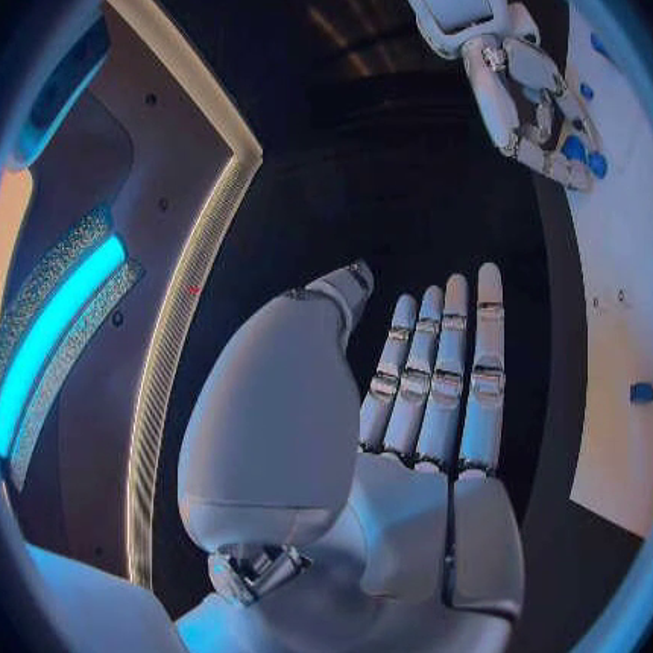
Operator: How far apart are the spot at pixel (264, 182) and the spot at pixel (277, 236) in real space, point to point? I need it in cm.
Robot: 51.3
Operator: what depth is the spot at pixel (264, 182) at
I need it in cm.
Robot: 127.5
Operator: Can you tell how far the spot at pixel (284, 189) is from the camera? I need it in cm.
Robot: 113.4
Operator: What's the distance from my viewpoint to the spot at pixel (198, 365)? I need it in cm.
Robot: 110.2
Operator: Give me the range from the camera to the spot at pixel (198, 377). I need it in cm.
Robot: 107.6
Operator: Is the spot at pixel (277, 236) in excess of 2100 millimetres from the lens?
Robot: no
